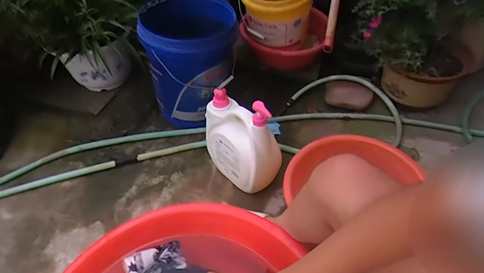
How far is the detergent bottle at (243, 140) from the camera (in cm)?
88.7
